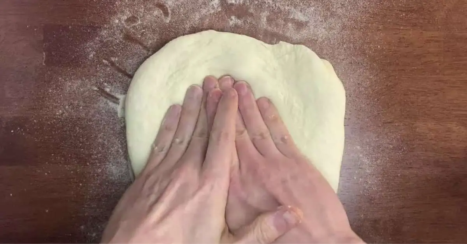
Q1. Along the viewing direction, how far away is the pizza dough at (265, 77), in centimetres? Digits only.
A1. 56.9

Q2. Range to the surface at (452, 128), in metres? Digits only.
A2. 0.585

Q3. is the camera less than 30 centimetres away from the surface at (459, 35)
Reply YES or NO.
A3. NO.

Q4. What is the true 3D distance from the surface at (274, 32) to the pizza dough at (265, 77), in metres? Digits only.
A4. 0.048

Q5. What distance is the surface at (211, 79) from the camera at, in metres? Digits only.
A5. 0.571

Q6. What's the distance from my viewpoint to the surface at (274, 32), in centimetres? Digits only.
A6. 58.3

